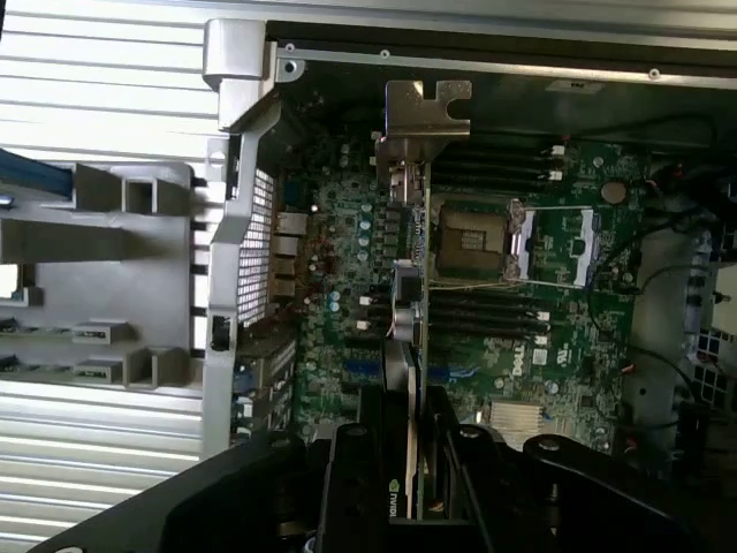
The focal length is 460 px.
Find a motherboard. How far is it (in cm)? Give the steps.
Pixel: (525, 212)
Opposite edges: (295, 279), (632, 298)
Apparent size = sqrt((632 - 295)^2 + (298 - 279)^2) = 338 px
True size: about 28.5 cm
Depth = focal length * true size / apparent size = 460 * 28.5 / 338 = 38.8 cm
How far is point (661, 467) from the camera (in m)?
0.38
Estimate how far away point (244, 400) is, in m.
0.29
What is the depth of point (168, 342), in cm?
42.0
